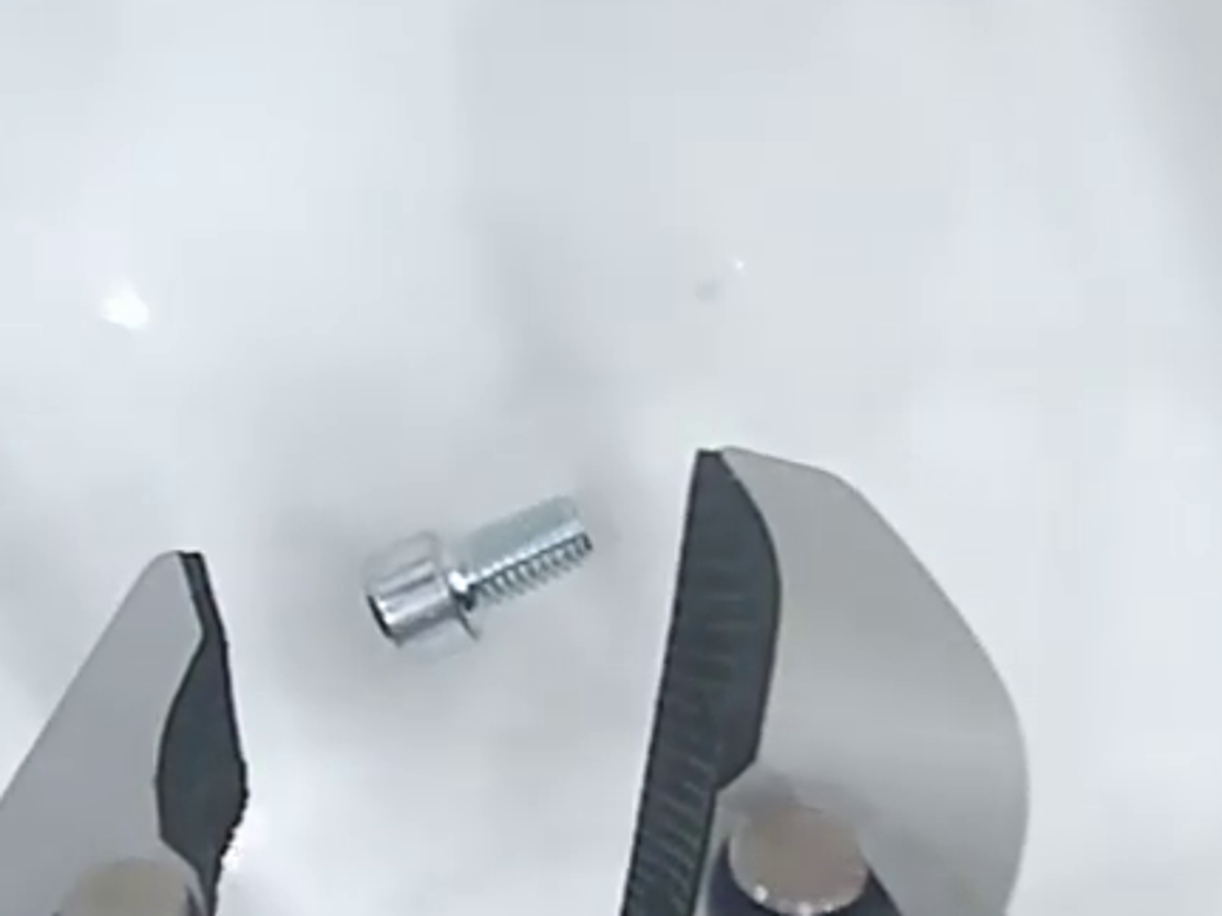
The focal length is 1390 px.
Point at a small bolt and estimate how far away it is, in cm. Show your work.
Location: (483, 579)
Edge pixels: (369, 612), (590, 541)
Size in the image = √((590 - 369)² + (612 - 541)²) = 232 px
Actual size ≈ 2.6 cm
Depth = focal length · actual size / size in the image = 1390 · 2.6 / 232 = 15.6 cm
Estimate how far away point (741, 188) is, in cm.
13.1
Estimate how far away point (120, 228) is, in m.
0.138
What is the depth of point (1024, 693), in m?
0.156
